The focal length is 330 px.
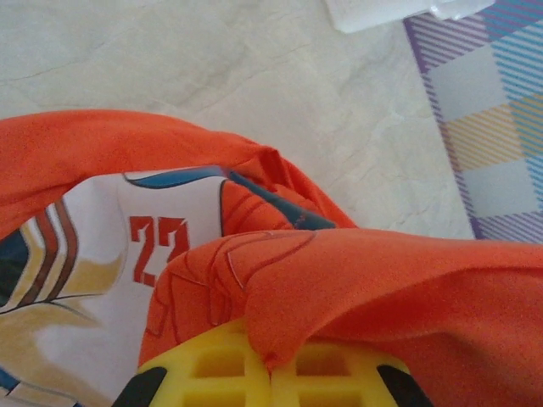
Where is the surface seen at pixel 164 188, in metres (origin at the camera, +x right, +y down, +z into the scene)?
(-0.047, -0.007, 0.152)

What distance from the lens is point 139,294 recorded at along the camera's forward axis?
154 mm

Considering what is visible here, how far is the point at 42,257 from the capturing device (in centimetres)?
14.7

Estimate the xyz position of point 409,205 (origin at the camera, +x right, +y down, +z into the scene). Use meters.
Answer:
(0.173, 0.001, 0.401)

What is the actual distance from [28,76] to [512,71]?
0.559 m

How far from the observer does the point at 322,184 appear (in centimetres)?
30.7

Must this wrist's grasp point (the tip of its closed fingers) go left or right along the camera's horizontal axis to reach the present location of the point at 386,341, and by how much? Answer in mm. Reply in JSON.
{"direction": "right", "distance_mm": 25}

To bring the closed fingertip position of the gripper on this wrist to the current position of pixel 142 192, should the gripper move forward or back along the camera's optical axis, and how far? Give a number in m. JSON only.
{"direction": "forward", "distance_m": 0.061}

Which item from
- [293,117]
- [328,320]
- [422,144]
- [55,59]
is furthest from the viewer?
[422,144]

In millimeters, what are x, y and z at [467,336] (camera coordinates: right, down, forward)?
(40, 26, 65)

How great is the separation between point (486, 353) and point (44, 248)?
0.165 meters

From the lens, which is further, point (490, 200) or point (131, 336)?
point (490, 200)

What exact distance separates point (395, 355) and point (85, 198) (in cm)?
14.6

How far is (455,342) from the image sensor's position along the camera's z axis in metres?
0.068

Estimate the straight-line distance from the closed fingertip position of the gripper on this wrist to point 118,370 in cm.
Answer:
10.0

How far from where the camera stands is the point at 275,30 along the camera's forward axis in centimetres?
29.6

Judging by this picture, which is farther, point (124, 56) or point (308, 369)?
point (124, 56)

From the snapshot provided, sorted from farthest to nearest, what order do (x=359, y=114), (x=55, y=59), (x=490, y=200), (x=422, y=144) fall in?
1. (x=490, y=200)
2. (x=422, y=144)
3. (x=359, y=114)
4. (x=55, y=59)

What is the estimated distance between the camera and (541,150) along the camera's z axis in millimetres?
472

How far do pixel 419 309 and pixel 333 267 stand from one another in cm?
1.8

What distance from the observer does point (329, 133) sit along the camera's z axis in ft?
1.066

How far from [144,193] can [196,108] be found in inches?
4.02

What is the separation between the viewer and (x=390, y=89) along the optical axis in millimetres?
414

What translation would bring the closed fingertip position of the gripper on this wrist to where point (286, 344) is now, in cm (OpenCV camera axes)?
(0.3, -0.8, -2.9)

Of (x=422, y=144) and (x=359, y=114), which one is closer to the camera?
(x=359, y=114)

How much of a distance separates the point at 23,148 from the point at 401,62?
0.443 meters

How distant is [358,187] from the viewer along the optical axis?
1.122ft
